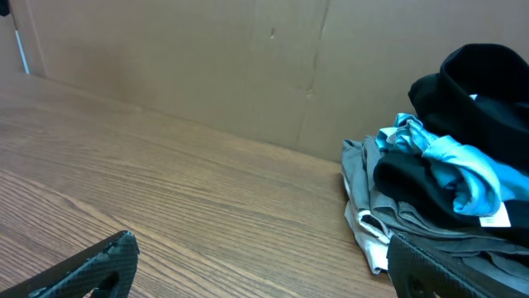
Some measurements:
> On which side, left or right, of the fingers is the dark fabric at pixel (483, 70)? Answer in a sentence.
To grasp the dark fabric at pixel (483, 70), the jaws have to slide right.
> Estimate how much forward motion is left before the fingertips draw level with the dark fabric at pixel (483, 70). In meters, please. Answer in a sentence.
Only counting the approach direction, the dark fabric at pixel (483, 70) is forward of the fingertip plane by 0.274 meters.
